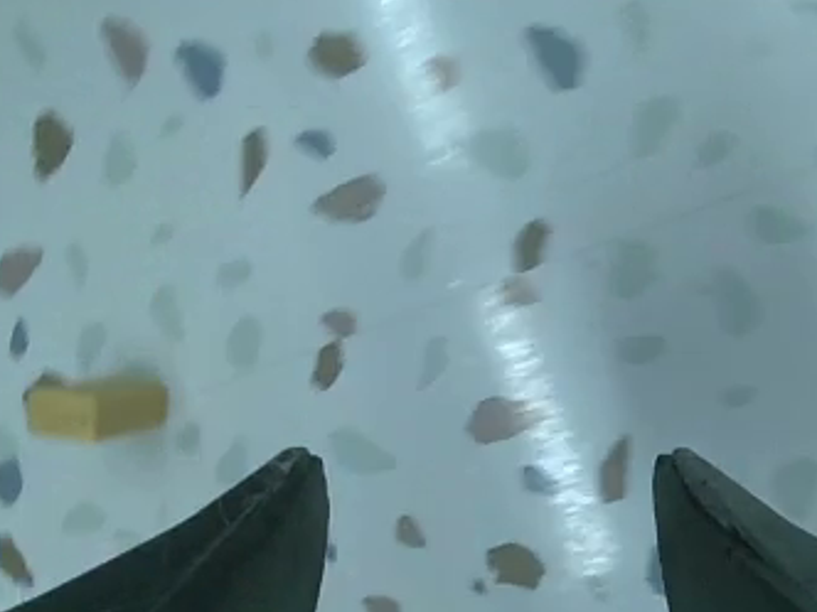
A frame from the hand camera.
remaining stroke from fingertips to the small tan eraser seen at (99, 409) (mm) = 73
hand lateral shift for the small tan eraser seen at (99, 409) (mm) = 104 to the left
